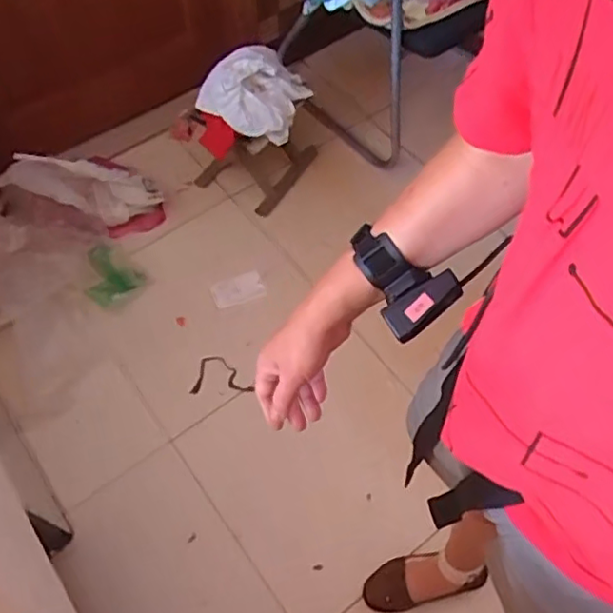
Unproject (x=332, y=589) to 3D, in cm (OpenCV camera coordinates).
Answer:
(5.2, 55.9, 123.8)

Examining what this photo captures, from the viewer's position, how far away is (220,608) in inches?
47.57

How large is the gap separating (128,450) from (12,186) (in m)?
0.65

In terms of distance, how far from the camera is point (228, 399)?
1.43 metres

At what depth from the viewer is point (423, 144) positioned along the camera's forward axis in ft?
5.64

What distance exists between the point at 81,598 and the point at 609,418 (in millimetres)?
1175

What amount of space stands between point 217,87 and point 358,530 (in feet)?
3.31

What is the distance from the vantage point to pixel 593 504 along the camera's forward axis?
34.2 cm

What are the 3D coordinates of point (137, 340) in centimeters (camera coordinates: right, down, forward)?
(-38.6, 7.7, 142.9)

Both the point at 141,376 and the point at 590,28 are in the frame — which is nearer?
the point at 590,28

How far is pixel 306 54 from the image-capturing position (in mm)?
1842

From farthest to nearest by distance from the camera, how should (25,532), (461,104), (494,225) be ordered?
(25,532), (494,225), (461,104)

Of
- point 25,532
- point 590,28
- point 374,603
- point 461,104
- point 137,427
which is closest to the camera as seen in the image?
point 590,28

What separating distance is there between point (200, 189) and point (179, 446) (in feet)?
2.20

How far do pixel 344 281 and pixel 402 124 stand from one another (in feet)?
4.00

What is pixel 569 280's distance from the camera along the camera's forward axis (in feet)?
0.92

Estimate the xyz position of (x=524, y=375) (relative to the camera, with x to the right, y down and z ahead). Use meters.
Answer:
(0.111, 0.035, 0.319)

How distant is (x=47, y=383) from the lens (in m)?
1.33

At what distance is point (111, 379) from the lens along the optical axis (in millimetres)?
1379

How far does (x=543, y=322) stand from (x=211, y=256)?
129.9 centimetres

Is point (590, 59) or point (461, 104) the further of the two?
point (461, 104)

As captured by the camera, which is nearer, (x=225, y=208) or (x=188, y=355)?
(x=188, y=355)

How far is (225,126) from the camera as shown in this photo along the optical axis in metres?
1.45
